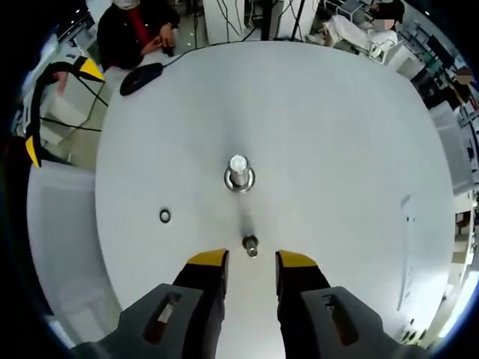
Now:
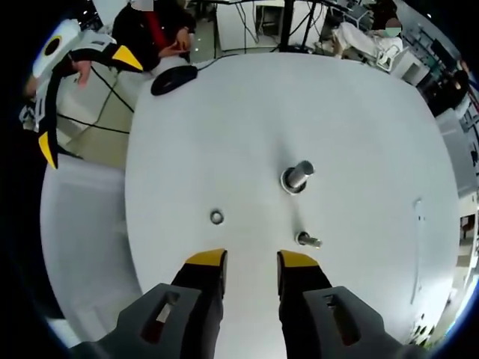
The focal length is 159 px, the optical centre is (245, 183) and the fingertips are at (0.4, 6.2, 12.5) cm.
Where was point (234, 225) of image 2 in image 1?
[181, 224]
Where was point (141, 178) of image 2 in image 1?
[107, 178]
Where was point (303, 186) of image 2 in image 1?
[250, 185]
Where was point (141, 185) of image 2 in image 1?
[107, 185]
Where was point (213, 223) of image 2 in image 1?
[162, 221]
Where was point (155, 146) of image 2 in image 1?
[119, 146]
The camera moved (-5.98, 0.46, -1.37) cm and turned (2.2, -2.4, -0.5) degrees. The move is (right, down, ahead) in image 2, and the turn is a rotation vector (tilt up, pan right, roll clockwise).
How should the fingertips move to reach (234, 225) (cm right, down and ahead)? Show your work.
In image 1: (181, 224)
Lens distortion: too large to triangulate
Depth: about 20.4 cm
Right of the camera: about -1.4 cm
Down from the camera: about 5.6 cm
Offset = (right, down, depth) - fingertips = (-1.4, 5.6, 20.4) - (0.4, 6.2, 12.5) = (-1.8, -0.6, 7.9) cm
Between the fingers? no
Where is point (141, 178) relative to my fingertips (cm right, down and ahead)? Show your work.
In image 1: (107, 178)
Lens distortion: too large to triangulate
Depth: about 22.4 cm
Right of the camera: about -17.4 cm
Down from the camera: about -0.8 cm
Offset = (right, down, depth) - fingertips = (-17.4, -0.8, 22.4) - (0.4, 6.2, 12.5) = (-17.8, -7.0, 9.9) cm
Between the fingers? no
